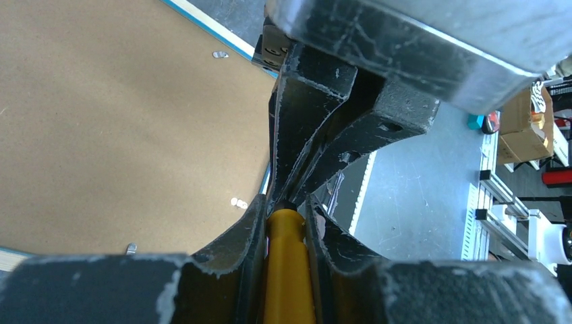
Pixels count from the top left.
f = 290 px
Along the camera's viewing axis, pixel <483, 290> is 0.032 meters out.
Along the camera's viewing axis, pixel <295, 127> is 0.118 meters out.
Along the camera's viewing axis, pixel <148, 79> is 0.333 meters out.
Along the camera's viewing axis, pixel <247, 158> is 0.392 meters out.
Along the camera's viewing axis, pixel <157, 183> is 0.324 meters out.
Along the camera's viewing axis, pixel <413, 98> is 0.091 meters out.
